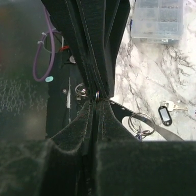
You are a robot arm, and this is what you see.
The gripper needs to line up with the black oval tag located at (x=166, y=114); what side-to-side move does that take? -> 14.2 centimetres to the right
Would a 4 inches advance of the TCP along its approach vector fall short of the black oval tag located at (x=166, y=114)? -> yes
